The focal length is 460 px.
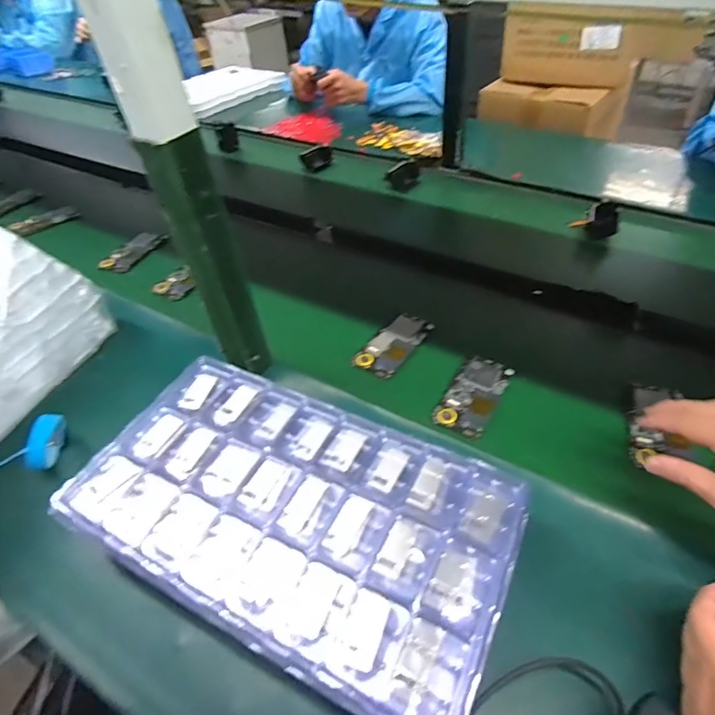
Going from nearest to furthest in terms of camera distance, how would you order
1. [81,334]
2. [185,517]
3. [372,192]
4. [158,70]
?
[158,70] → [185,517] → [81,334] → [372,192]

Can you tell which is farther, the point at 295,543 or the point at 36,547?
the point at 36,547

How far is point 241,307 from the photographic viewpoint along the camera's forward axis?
1.757ft

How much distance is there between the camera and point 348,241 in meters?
0.853

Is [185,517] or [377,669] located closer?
[377,669]

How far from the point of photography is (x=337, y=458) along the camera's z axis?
0.451 metres

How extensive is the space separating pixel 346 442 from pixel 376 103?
1162 mm

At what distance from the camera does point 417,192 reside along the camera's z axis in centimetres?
97.1

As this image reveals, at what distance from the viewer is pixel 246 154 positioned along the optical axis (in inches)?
45.66

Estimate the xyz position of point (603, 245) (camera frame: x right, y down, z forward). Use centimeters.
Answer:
(44.6, -20.3, 79.1)

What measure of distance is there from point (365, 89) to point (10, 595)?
1319 mm

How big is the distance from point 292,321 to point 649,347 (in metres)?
0.521

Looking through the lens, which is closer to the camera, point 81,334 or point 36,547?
point 36,547

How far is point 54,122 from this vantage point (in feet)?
5.752

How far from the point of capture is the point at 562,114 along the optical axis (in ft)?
3.860

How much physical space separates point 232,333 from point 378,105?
103.6 cm

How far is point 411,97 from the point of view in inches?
50.35

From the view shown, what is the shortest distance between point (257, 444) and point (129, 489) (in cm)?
12.1

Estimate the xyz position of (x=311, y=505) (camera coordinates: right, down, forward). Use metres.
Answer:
(-0.040, 0.133, 0.426)

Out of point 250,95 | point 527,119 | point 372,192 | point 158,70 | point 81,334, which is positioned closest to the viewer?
point 158,70

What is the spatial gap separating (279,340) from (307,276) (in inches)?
12.65

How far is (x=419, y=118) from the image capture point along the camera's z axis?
4.251 ft

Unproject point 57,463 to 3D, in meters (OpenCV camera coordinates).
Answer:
(-0.354, 0.125, 0.585)
